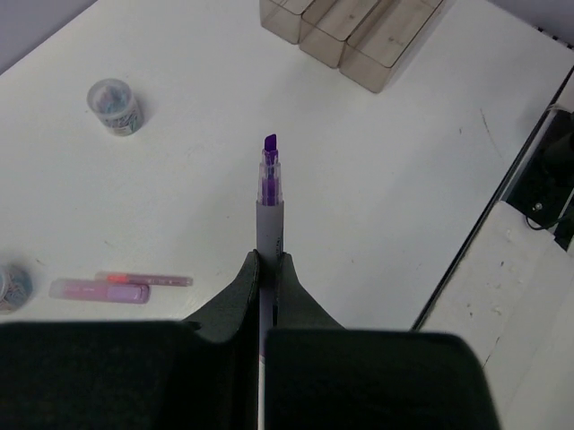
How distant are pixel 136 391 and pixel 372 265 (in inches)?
18.25

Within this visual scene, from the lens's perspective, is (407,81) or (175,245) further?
(407,81)

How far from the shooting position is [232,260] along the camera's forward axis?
46.4 cm

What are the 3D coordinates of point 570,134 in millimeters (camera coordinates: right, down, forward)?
(386, -112, 470)

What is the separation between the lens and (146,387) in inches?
1.19

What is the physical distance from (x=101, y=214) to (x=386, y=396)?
513 mm

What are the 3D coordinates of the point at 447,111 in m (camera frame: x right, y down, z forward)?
(0.256, -0.167, 0.551)

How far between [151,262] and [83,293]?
3.42 inches

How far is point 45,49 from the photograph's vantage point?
546 millimetres

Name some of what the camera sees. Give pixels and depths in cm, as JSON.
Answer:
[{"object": "grey-purple marker", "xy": [270, 213], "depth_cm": 13.0}, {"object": "pale pink marker", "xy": [100, 290], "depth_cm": 43.2}]

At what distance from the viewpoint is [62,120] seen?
511 mm

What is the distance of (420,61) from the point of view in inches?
22.73

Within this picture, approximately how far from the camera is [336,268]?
469mm

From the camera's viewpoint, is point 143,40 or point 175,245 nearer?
point 175,245

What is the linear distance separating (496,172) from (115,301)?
563 millimetres

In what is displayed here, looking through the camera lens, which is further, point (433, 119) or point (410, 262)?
point (433, 119)

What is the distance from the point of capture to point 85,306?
1.433 feet

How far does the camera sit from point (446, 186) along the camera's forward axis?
0.512 metres
